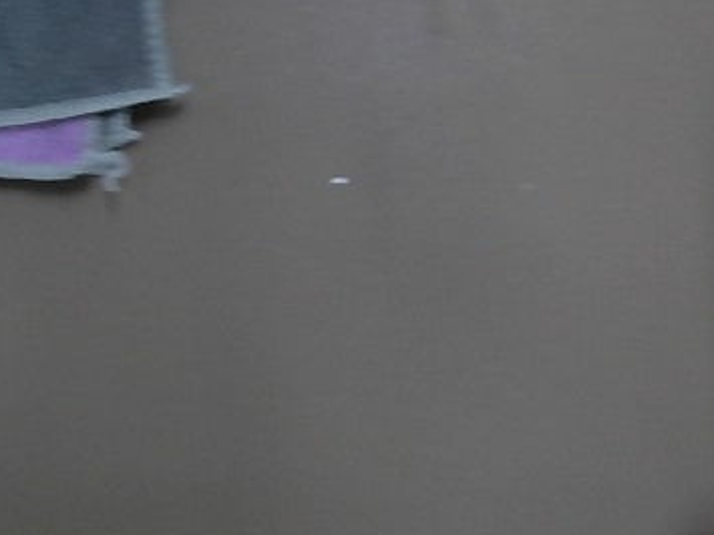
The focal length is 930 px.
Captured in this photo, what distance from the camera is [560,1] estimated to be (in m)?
0.329

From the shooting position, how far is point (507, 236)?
319mm

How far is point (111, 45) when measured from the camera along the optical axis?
1.035 feet

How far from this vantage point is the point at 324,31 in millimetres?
323

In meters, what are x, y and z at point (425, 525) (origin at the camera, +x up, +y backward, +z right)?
(-0.085, -0.307, 0.022)

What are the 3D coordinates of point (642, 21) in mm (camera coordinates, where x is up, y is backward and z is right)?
(85, -330, 98)

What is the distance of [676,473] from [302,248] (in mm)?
143

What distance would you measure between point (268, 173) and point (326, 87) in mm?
36

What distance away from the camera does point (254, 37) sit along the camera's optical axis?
12.67 inches

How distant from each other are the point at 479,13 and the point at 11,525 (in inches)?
9.25

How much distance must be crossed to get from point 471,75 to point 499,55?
0.040 feet

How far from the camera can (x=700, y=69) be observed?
32.9 centimetres

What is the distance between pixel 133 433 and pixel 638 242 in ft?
0.593

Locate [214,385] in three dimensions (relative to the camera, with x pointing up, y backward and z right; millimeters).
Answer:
(-39, -308, -48)

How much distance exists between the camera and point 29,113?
1.012ft

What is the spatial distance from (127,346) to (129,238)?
0.121ft

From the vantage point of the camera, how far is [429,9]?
326 millimetres

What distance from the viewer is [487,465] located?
0.310m
